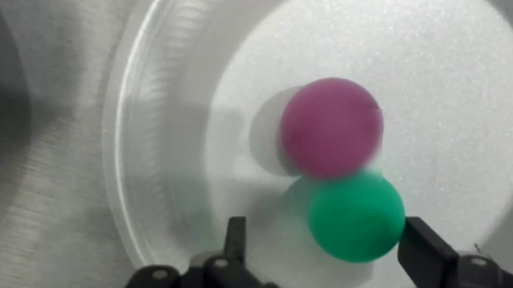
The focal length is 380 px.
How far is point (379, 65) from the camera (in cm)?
16.6
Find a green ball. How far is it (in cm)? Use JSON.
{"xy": [357, 222], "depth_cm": 15.3}
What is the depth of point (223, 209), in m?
0.180
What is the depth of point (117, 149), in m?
0.146
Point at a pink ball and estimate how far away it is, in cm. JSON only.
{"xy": [332, 126], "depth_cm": 13.9}
